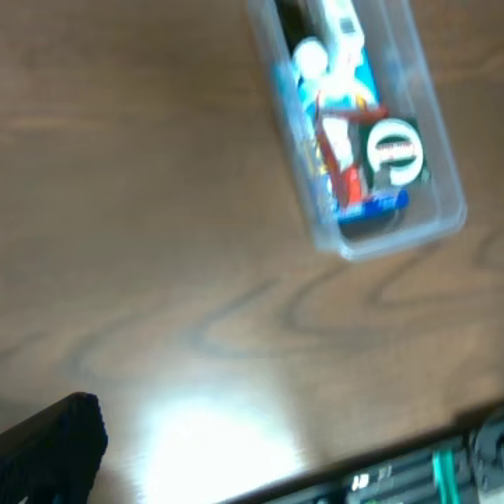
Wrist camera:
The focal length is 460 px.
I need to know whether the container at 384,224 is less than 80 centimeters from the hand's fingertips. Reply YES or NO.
YES

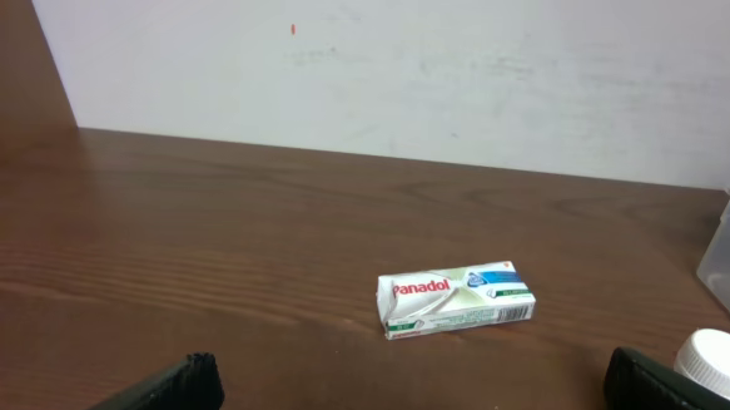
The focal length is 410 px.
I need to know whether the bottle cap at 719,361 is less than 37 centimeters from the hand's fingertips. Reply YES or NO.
YES

